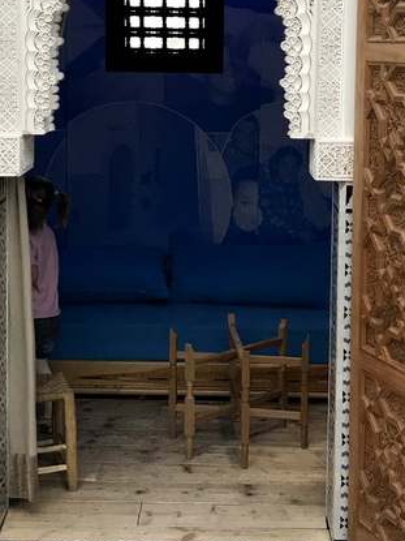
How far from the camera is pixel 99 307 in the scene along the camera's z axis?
197 inches

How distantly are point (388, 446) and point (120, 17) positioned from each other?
3.10 meters

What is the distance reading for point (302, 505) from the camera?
373 cm

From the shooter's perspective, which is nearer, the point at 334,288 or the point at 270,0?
the point at 334,288

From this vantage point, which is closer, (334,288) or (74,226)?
(334,288)

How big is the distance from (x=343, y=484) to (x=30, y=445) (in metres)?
0.99

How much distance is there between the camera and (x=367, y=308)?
10.5ft

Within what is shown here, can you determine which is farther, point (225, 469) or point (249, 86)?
point (249, 86)

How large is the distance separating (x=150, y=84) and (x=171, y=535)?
8.81ft

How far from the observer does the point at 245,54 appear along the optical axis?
18.1ft

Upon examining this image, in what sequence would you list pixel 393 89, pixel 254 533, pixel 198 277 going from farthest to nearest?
pixel 198 277 → pixel 254 533 → pixel 393 89

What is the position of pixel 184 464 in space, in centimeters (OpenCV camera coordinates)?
(-6, 69, 406)

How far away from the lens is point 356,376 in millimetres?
3304

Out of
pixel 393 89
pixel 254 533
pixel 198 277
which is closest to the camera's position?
pixel 393 89

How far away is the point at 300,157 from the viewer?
552cm

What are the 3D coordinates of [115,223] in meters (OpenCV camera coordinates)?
(-0.44, -0.24, 5.62)

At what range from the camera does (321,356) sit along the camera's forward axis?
15.7ft

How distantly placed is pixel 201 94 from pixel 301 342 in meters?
1.45

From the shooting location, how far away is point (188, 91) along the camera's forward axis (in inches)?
218

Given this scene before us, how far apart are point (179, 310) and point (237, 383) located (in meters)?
0.65

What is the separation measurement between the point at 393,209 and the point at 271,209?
2515 millimetres

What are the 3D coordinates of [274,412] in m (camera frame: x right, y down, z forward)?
(0.26, 0.51, 4.13)

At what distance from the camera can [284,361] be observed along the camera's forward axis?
14.1 ft
